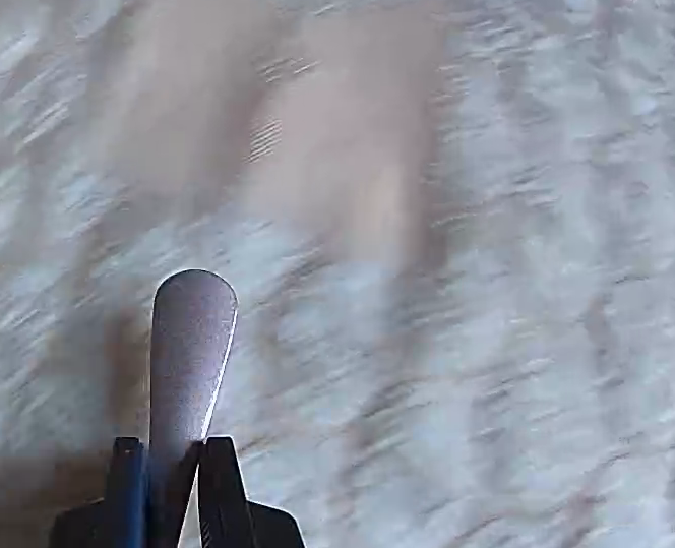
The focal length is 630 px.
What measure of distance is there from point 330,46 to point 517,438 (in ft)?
0.40

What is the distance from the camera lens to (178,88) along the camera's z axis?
17.9cm

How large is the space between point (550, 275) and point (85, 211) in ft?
0.40

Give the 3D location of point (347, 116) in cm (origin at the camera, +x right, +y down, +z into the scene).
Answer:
(0.4, -4.4, 17.4)

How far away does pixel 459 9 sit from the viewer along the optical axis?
185 millimetres

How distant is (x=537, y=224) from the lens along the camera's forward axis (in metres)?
0.16

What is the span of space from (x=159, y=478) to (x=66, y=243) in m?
0.07

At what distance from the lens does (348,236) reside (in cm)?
15.7

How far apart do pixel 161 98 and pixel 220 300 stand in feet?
0.26

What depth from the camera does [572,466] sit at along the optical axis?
0.13m

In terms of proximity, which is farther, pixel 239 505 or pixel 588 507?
pixel 588 507

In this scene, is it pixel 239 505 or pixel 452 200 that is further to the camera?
pixel 452 200

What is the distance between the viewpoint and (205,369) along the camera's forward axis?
0.405ft

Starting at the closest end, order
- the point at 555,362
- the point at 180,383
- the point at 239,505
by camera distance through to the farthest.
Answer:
the point at 239,505 < the point at 180,383 < the point at 555,362

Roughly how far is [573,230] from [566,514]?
72 millimetres

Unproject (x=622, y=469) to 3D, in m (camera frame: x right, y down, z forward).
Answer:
(0.069, 0.043, 0.131)

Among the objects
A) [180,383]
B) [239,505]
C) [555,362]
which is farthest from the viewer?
[555,362]

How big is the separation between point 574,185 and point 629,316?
39 millimetres

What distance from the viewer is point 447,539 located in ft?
0.41

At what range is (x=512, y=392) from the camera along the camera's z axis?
14.0cm

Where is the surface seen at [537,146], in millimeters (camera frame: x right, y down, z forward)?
(58, -35, 170)

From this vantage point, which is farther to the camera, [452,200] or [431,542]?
[452,200]

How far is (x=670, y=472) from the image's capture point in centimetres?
13.1
